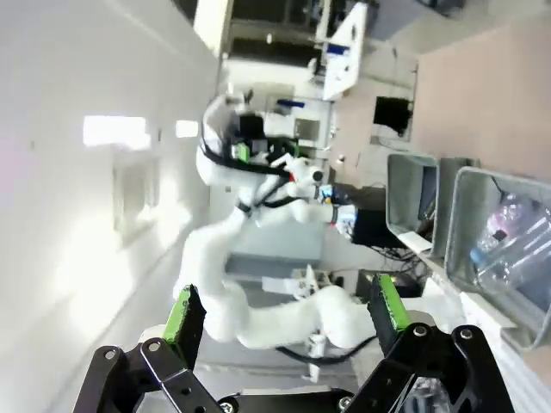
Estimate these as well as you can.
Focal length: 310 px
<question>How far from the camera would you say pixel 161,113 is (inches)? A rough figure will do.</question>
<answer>127 in.</answer>
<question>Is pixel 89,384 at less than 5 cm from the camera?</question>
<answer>No.</answer>
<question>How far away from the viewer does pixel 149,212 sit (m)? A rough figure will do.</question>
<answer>3.17 m.</answer>
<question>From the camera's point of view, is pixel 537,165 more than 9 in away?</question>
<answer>Yes.</answer>
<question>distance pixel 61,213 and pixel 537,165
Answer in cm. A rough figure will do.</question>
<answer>226 cm.</answer>
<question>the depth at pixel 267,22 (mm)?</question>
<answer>4830 mm.</answer>
